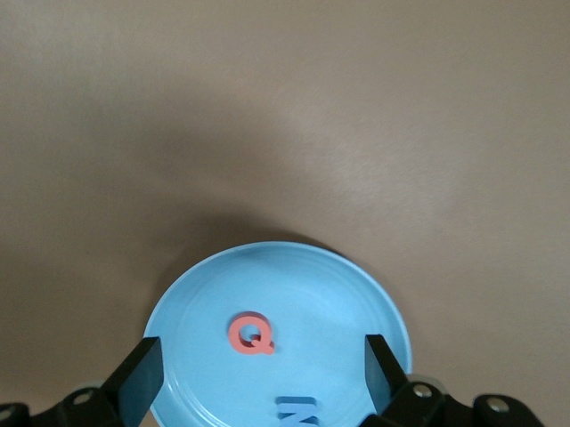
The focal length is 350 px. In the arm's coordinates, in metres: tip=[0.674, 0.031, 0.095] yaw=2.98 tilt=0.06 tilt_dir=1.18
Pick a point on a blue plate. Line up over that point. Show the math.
Blue plate: at (294, 285)
Where the gripper would land: (272, 274)
Offset right in the picture ≈ 0.017 m
Offset up in the picture ≈ -0.008 m
Picture right, in the arm's axes = (cos(yaw), sin(yaw)) = (cos(2.98), sin(2.98)) = (-0.987, 0.161)
Picture up, in the arm's axes = (-sin(yaw), cos(yaw)) = (-0.161, -0.987)
Move = offset right × picture right + offset up × picture up = 0.017 × (-0.987, 0.161) + (-0.008) × (-0.161, -0.987) = (-0.015, 0.011) m
Target = tip + move = (0.674, 0.031) + (-0.015, 0.011) = (0.659, 0.042) m
Distance to move = √((-0.015)² + 0.011²) = 0.019 m
Lined up to begin with (within 0.02 m)? 0.019 < 0.02, so yes
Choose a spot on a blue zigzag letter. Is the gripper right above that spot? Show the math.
Blue zigzag letter: at (298, 412)
Where the gripper would land: (272, 274)
Offset right in the picture ≈ 0.019 m
Offset up in the picture ≈ -0.114 m
Picture right, in the arm's axes = (cos(yaw), sin(yaw)) = (cos(2.98), sin(2.98)) = (-0.987, 0.161)
Picture up, in the arm's axes = (-sin(yaw), cos(yaw)) = (-0.161, -0.987)
Move = offset right × picture right + offset up × picture up = 0.019 × (-0.987, 0.161) + (-0.114) × (-0.161, -0.987) = (0.000, 0.116) m
Target = tip + move = (0.674, 0.031) + (0.000, 0.116) = (0.674, 0.147) m
Distance to move = √(0.000² + 0.116²) = 0.116 m
Lined up (within 0.02 m)? 0.116 ≥ 0.02, so no
